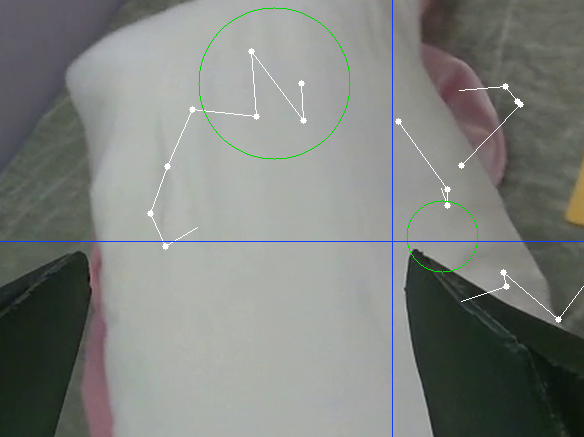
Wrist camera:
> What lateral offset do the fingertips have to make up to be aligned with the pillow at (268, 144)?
right by 0.6 cm
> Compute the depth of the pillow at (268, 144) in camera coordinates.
~36.3 cm
